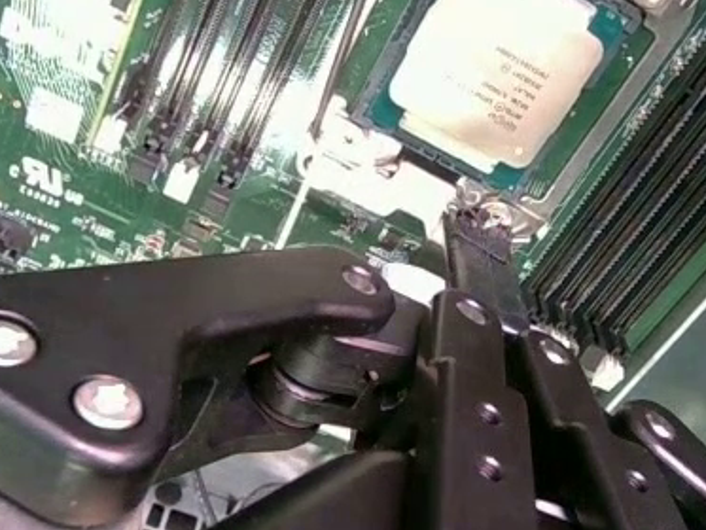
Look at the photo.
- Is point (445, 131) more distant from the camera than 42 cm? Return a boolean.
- False
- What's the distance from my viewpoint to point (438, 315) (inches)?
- 4.6 in
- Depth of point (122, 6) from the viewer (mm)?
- 192 mm
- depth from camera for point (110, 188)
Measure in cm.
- 21.8 cm
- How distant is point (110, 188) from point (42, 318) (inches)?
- 5.8 in
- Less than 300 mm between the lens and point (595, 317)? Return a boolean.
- True
